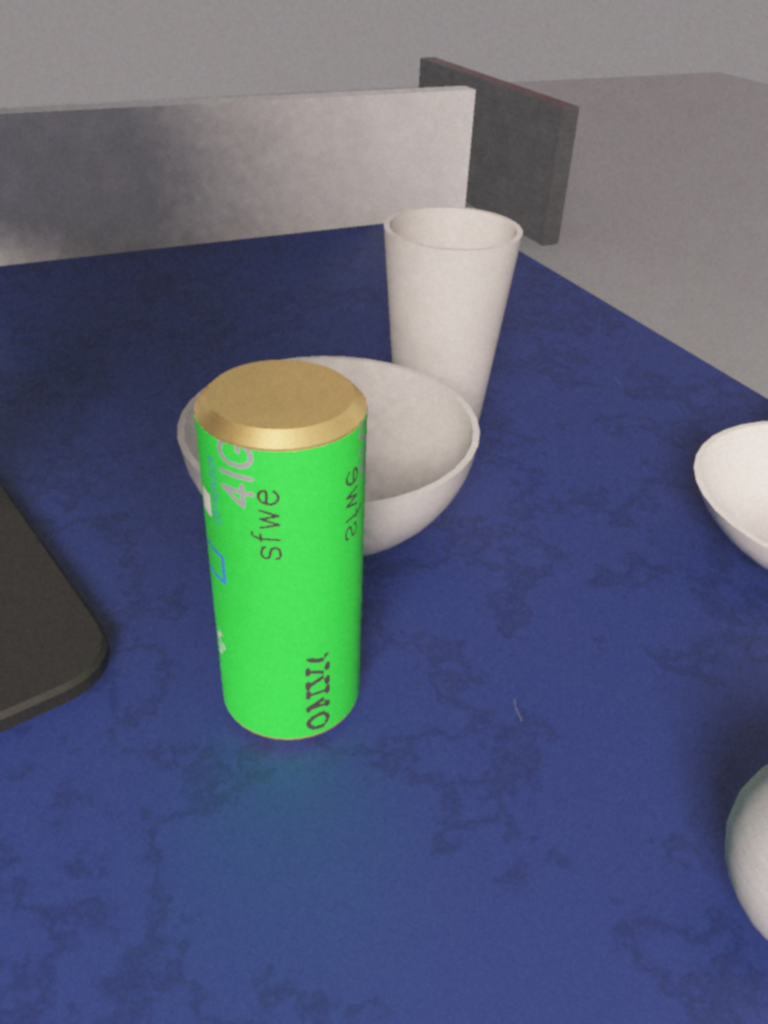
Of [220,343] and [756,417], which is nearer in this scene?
[756,417]

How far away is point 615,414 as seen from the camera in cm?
53.9

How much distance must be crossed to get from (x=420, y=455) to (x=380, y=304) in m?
0.25

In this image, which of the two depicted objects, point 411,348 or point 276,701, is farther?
point 411,348

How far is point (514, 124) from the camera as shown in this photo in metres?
2.73

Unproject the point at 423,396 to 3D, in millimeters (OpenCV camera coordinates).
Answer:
(21, -60, 452)

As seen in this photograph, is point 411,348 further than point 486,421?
No

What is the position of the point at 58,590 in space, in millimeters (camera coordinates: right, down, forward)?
(-140, 34, 373)

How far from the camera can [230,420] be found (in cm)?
25.0

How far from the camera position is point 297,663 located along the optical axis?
0.974ft

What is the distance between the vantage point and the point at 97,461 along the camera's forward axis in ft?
1.55

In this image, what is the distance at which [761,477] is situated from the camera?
0.46 meters

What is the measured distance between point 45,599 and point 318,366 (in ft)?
0.57

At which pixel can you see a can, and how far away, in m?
(285, 541), 0.265 m

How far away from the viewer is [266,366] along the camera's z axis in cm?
27.9

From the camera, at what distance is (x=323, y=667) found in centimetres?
30.3

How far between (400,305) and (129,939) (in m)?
0.33

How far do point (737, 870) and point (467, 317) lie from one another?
0.30 m
